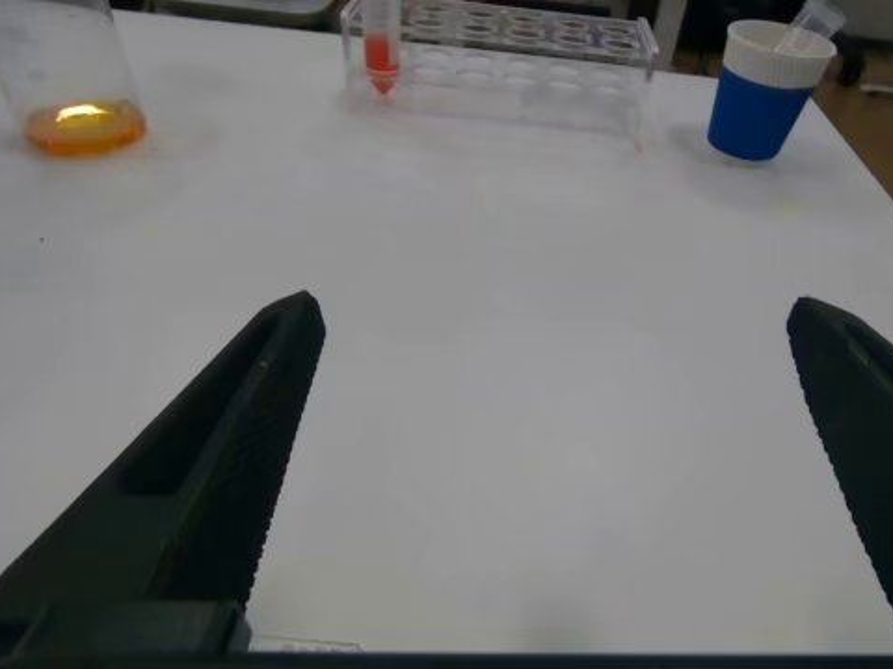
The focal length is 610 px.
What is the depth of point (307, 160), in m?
0.43
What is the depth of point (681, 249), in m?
0.40
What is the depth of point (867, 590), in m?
0.24
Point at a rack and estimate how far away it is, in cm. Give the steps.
Location: (499, 38)
Edge pixels: (403, 49), (650, 80)
Size in the image = √((650 − 403)² + (80 − 49)²) = 249 px
Actual size ≈ 20.1 cm
Depth = focal length × actual size ÷ size in the image = 610 × 20.1 ÷ 249 = 49.2 cm
